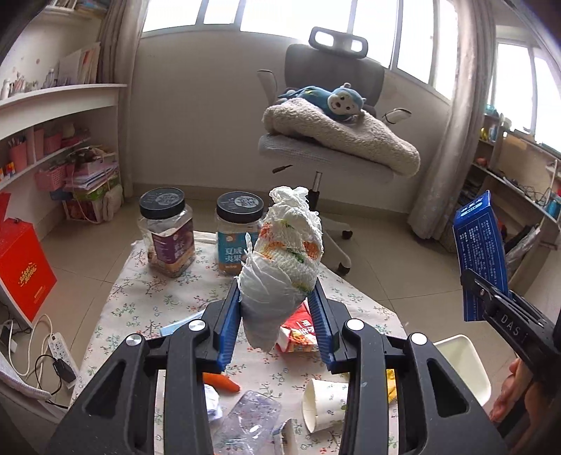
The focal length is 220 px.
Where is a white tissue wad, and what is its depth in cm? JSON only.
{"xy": [277, 277], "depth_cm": 10.1}
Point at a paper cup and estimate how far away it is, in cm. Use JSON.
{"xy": [324, 400], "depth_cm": 21.5}
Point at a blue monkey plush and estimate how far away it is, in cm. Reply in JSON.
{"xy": [342, 103], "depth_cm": 58.5}
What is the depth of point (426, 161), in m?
1.277
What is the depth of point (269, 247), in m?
0.111
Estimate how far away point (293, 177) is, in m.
1.305
